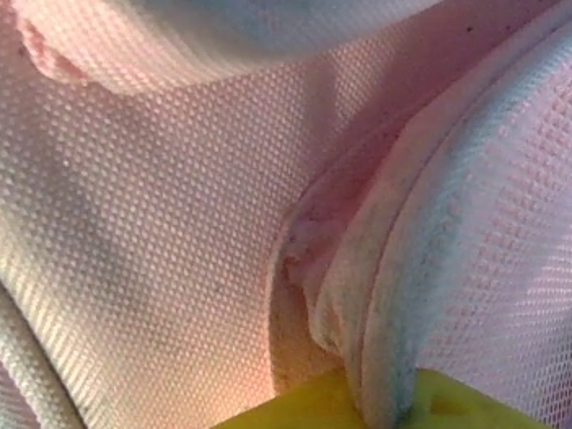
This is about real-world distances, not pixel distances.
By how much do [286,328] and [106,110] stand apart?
0.044 metres

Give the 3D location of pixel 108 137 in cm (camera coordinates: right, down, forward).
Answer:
(-2.2, -1.0, 8.1)

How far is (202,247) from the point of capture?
0.093 meters

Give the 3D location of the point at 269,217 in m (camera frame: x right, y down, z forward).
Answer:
(-0.002, 0.000, 0.097)

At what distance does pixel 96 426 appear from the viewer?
0.096m

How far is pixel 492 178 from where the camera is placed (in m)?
0.093

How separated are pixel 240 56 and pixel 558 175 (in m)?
0.063

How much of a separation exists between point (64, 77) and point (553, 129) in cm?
7.4

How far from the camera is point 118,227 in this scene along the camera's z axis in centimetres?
8.5

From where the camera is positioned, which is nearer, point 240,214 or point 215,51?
point 215,51

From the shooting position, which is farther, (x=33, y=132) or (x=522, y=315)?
(x=522, y=315)

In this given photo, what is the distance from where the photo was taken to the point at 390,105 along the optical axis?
105mm

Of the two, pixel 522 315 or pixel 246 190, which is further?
pixel 522 315

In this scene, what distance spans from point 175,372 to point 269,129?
3.8 centimetres

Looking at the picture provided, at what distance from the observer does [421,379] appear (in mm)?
85

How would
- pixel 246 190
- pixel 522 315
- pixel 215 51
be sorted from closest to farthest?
pixel 215 51, pixel 246 190, pixel 522 315

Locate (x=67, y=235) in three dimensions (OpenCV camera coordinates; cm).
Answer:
(-2.6, 0.2, 8.2)

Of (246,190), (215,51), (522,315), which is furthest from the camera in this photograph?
(522,315)

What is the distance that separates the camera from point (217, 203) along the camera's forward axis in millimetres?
92

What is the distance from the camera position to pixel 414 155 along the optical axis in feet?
0.286

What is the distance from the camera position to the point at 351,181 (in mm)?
101

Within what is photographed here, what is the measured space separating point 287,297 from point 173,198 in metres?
0.025

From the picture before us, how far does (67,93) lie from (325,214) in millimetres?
41
